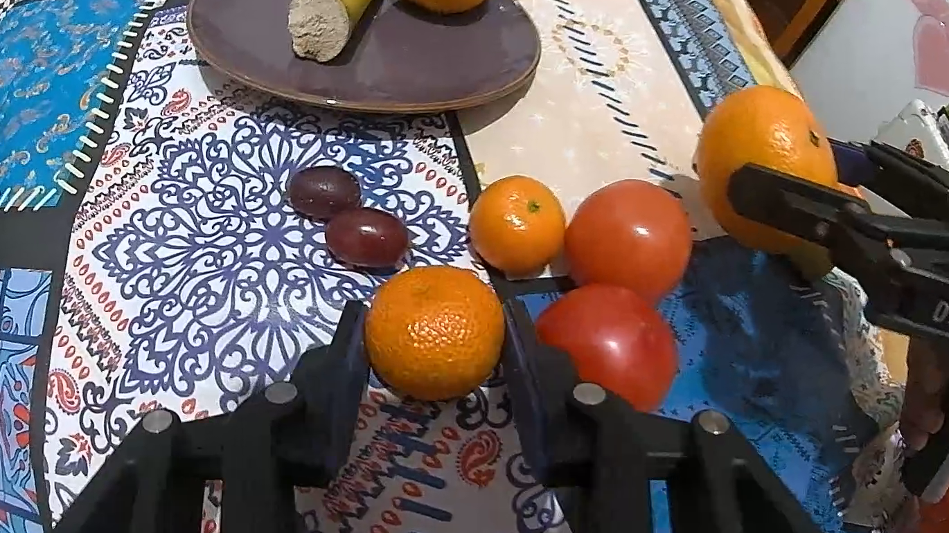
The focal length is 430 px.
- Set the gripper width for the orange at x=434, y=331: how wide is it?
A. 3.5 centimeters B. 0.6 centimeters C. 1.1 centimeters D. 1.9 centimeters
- A.
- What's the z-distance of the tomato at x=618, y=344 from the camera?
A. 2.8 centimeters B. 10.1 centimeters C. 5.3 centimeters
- B.
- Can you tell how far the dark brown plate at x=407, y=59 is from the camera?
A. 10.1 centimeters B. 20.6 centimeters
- B.
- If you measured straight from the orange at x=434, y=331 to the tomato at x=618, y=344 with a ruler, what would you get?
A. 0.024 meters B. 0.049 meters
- B.
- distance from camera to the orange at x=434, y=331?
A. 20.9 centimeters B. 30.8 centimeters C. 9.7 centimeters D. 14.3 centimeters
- C.
